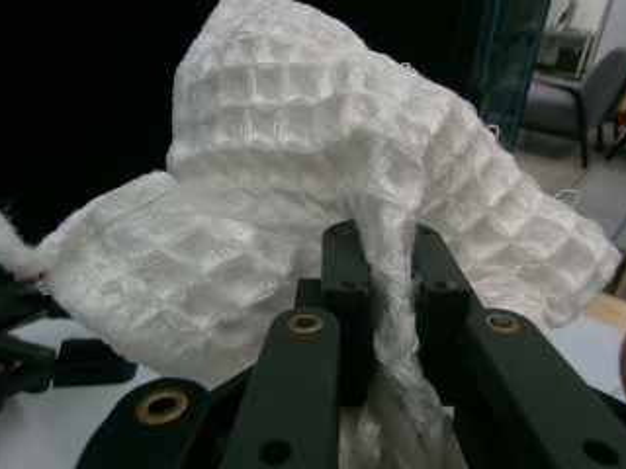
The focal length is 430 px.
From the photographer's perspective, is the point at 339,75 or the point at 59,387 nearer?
the point at 339,75

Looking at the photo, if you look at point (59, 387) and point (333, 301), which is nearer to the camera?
point (333, 301)

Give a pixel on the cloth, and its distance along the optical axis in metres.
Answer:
(321, 167), 0.106 metres

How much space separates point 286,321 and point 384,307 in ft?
0.068

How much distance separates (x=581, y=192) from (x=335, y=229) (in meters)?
2.749

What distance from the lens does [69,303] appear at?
100 mm

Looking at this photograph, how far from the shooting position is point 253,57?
12.0cm

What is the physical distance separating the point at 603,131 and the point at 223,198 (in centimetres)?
393.2

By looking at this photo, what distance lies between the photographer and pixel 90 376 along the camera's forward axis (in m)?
0.314

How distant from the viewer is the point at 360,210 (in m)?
0.093

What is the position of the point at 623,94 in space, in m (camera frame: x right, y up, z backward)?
(2.087, 0.943, -2.699)

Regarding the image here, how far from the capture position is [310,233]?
111 mm

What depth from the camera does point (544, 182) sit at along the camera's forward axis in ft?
8.074

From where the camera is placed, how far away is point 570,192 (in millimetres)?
2292

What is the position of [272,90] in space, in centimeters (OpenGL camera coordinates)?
(-1.1, 3.9, -11.7)

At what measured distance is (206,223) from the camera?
109 mm

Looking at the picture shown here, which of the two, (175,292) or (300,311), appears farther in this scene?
(175,292)

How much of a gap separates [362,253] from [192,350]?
0.046 m
